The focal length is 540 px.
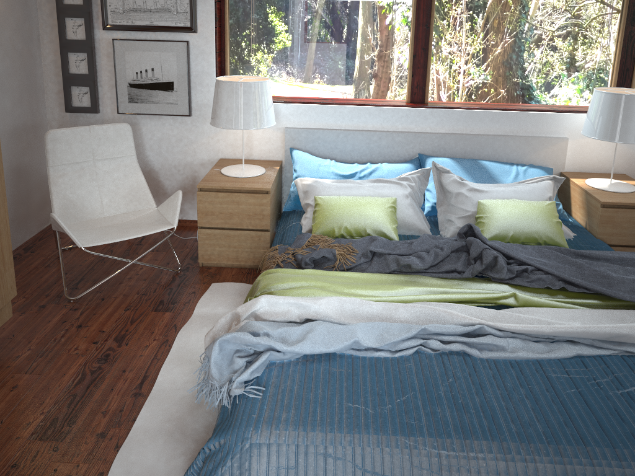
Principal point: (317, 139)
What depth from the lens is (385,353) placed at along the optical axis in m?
1.94

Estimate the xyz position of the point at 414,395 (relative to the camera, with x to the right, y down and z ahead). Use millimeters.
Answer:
(312, 824, 1742)

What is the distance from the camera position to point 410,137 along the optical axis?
11.8 feet

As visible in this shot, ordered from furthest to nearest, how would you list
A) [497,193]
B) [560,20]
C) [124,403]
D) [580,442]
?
[560,20] > [497,193] > [124,403] > [580,442]

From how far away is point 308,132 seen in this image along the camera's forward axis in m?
3.62

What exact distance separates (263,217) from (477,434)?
179 centimetres

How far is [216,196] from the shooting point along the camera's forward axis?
10.2 ft

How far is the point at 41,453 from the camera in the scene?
1.85m

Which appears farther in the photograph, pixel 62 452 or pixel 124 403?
pixel 124 403

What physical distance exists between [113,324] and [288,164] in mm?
1507

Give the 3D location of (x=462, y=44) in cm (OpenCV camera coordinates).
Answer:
(97, -64, 362)

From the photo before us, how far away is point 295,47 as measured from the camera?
368 cm

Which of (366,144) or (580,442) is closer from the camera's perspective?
(580,442)

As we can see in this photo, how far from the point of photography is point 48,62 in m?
3.64

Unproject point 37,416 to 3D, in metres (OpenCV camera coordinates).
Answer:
(-1.04, 1.03, 2.02)

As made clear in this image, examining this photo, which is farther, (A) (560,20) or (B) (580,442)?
(A) (560,20)

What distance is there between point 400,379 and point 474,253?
77 centimetres

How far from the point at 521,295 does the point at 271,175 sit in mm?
1645

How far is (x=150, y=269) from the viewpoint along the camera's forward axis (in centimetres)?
319

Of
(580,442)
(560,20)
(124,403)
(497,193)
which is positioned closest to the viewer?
(580,442)

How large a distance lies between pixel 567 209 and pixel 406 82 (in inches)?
52.0

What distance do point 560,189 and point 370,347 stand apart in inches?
88.1

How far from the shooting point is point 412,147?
11.9 feet
